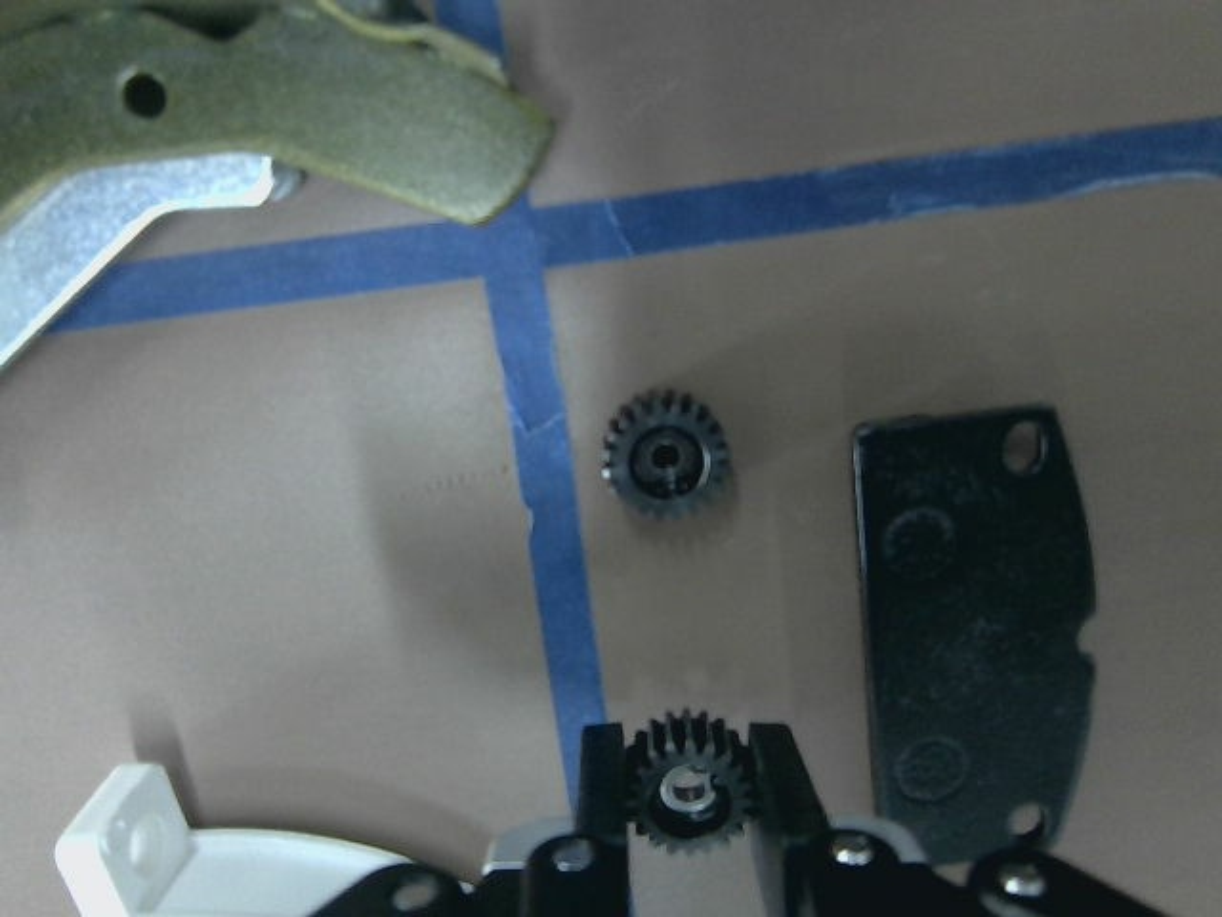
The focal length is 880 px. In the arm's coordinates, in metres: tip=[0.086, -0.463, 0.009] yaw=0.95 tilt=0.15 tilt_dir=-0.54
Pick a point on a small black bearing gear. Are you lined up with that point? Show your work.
Small black bearing gear: pixel (682, 809)
Where the gripper would land: (684, 778)
Gap right in the picture ≈ -0.002 m
Gap up in the picture ≈ 0.004 m
Picture right, in the arm's axes = (cos(yaw), sin(yaw)) = (cos(0.95), sin(0.95)) = (0.582, 0.813)
Picture up, in the arm's axes = (-sin(yaw), cos(yaw)) = (-0.813, 0.582)
Move = gap right × picture right + gap up × picture up = -0.002 × (0.582, 0.813) + 0.004 × (-0.813, 0.582) = (-0.004, 0.001) m
Target = tip + move = (0.086, -0.463) + (-0.004, 0.001) = (0.082, -0.462) m
Length of the move = √((-0.004)² + 0.001²) = 0.004 m
Lined up (within 0.02 m)? 0.004 < 0.02, so yes
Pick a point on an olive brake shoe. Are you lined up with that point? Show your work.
Olive brake shoe: pixel (289, 96)
Where the gripper would land: (684, 778)
Gap right in the picture ≈ -0.055 m
Gap up in the picture ≈ 0.114 m
Picture right, in the arm's axes = (cos(yaw), sin(yaw)) = (cos(0.95), sin(0.95)) = (0.582, 0.813)
Picture up, in the arm's axes = (-sin(yaw), cos(yaw)) = (-0.813, 0.582)
Move = gap right × picture right + gap up × picture up = -0.055 × (0.582, 0.813) + 0.114 × (-0.813, 0.582) = (-0.125, 0.022) m
Target = tip + move = (0.086, -0.463) + (-0.125, 0.022) = (-0.039, -0.441) m
Length of the move = √((-0.125)² + 0.022²) = 0.127 m
Lined up (within 0.02 m)? 0.127 ≥ 0.02, so no
